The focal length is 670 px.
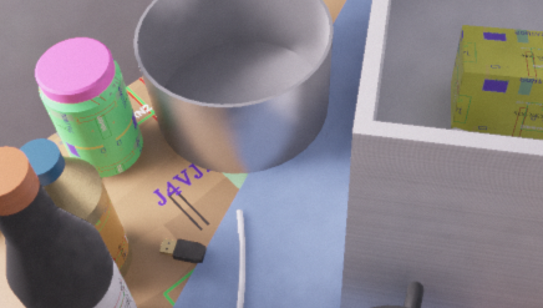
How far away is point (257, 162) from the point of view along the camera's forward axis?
23.10 inches

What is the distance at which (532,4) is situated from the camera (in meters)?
0.700

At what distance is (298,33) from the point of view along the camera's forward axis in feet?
2.134

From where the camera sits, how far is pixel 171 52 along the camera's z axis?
0.650 meters

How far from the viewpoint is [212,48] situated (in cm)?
68.6

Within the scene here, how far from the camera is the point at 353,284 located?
1.581 ft

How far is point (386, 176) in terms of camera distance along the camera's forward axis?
0.367 meters

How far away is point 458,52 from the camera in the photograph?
23.66 inches

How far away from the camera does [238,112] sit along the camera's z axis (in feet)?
1.725
